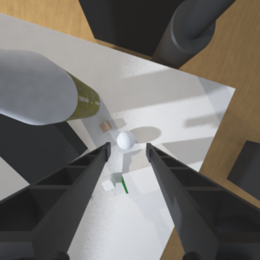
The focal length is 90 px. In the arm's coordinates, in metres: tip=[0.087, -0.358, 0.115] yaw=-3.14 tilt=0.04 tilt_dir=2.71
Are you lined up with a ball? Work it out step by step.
Ball: pixel (126, 140)
Going straight down, the gripper lands at: (127, 139)
Offset right in the image: about -0.002 m
Offset up in the image: about -0.002 m
Image right, in the arm's axes = (cos(yaw), sin(yaw)) = (cos(-3.14), sin(-3.14)) = (-1.000, -0.002)
Image up, in the arm's axes = (-sin(yaw), cos(yaw)) = (0.002, -1.000)
Move = offset right * image right + offset up * image up = -0.002 * (-1.000, -0.002) + (-0.002) * (0.002, -1.000) = (0.002, 0.002) m
Target = tip + move = (0.087, -0.358) + (0.002, 0.002) = (0.089, -0.356) m
Distance to move = sqrt(0.002^2 + 0.002^2) = 0.003 m
Lined up (within 0.02 m)? 0.003 < 0.02, so yes
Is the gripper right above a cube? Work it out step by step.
Cube: pixel (105, 126)
Going straight down, the gripper lands at: (127, 139)
Offset right in the image: about -0.049 m
Offset up in the image: about 0.023 m
Image right, in the arm's axes = (cos(yaw), sin(yaw)) = (cos(-3.14), sin(-3.14)) = (-1.000, -0.002)
Image up, in the arm's axes = (-sin(yaw), cos(yaw)) = (0.002, -1.000)
Move = offset right * image right + offset up * image up = -0.049 * (-1.000, -0.002) + 0.023 * (0.002, -1.000) = (0.049, -0.023) m
Target = tip + move = (0.087, -0.358) + (0.049, -0.023) = (0.136, -0.381) m
Distance to move = sqrt(0.049^2 + (-0.023)^2) = 0.054 m
Lined up (within 0.02 m)? 0.054 >= 0.02, so no
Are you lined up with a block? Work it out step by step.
Block: pixel (140, 171)
Going straight down, the gripper lands at: (127, 139)
Offset right in the image: about 0.023 m
Offset up in the image: about -0.050 m
Image right, in the arm's axes = (cos(yaw), sin(yaw)) = (cos(-3.14), sin(-3.14)) = (-1.000, -0.002)
Image up, in the arm's axes = (-sin(yaw), cos(yaw)) = (0.002, -1.000)
Move = offset right * image right + offset up * image up = 0.023 * (-1.000, -0.002) + (-0.050) * (0.002, -1.000) = (-0.023, 0.050) m
Target = tip + move = (0.087, -0.358) + (-0.023, 0.050) = (0.064, -0.308) m
Distance to move = sqrt((-0.023)^2 + 0.050^2) = 0.055 m
Lined up (within 0.02 m)? 0.055 >= 0.02, so no
